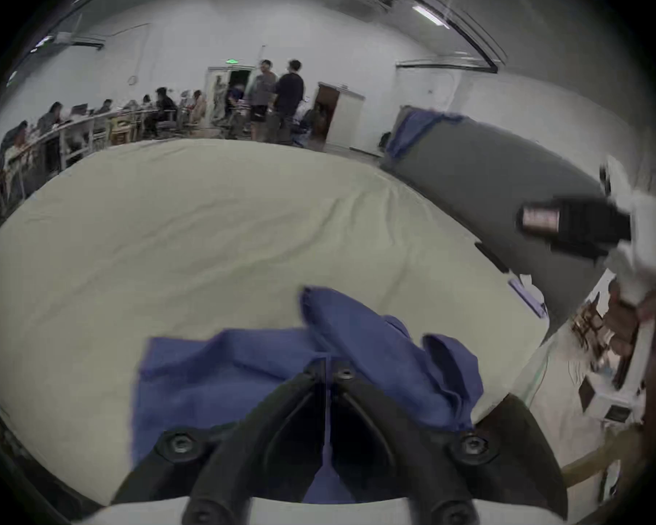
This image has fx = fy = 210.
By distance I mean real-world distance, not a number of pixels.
I want to know how far the point at x=474, y=232 is from the point at x=485, y=329.
0.625 m
So how far away from us is the point at x=474, y=232 in this picture?
0.747 m
how far between the point at x=149, y=334 and the point at x=217, y=379
0.100 m
Find the distance between the point at x=485, y=329 and the camera.
0.294 m
